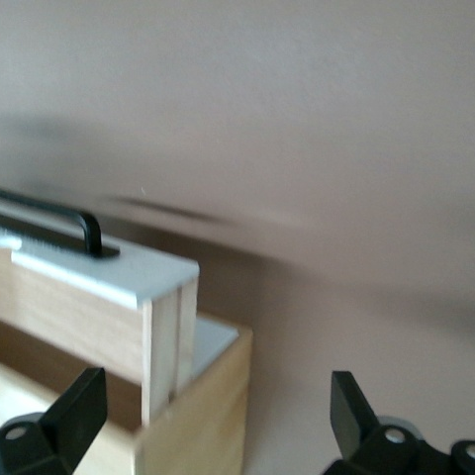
Say whether the handle at (84,220) is less than 100mm from the pincer tips. True or false?

false

